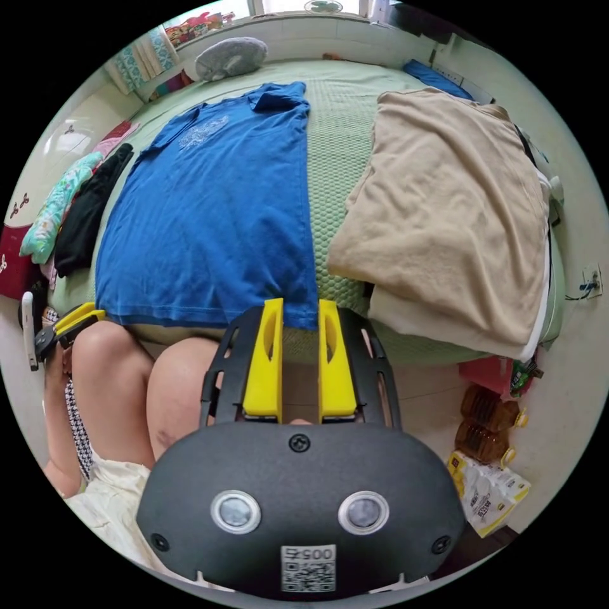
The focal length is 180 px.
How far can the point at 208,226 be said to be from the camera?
0.174 m

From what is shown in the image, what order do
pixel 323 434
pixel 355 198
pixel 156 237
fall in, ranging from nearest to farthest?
pixel 323 434
pixel 355 198
pixel 156 237

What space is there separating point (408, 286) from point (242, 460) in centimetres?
11.7

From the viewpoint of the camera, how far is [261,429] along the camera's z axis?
4.7 centimetres

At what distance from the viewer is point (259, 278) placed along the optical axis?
0.164 meters

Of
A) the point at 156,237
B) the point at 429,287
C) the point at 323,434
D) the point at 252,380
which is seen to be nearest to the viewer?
the point at 323,434

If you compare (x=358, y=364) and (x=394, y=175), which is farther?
(x=394, y=175)

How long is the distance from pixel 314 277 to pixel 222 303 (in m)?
0.093

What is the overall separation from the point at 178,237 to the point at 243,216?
9.3 centimetres

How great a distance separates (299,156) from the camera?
17.7cm

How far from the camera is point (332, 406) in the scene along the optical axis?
60mm

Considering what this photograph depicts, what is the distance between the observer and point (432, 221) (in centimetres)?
9.2

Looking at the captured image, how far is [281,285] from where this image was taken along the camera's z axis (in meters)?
0.162

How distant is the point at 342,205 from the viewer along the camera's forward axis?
0.550ft

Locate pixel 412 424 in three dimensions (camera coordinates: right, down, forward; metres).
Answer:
(0.444, 0.483, 0.561)

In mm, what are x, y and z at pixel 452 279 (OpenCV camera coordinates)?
(96, -19, 91)

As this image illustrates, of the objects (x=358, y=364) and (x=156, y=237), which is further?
(x=156, y=237)

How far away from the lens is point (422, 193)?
0.101 metres

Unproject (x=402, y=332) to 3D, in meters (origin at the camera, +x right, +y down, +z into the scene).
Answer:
(0.073, 0.018, 0.120)

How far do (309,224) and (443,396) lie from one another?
857 millimetres

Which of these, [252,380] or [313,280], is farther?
[313,280]

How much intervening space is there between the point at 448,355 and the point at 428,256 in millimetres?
178
